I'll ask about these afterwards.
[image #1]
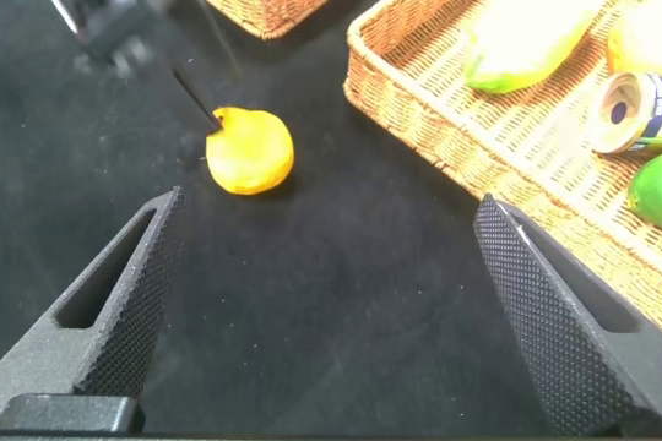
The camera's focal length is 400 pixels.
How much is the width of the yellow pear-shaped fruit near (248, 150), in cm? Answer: Roughly 7.2 centimeters
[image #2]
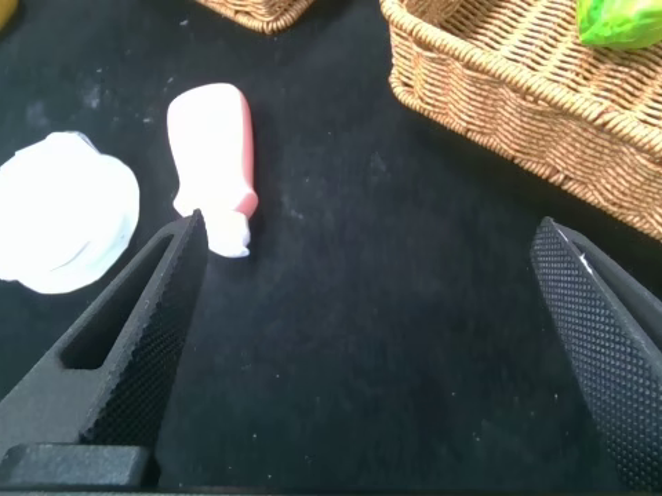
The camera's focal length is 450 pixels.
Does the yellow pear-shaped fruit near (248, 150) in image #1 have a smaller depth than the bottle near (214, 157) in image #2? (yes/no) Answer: No
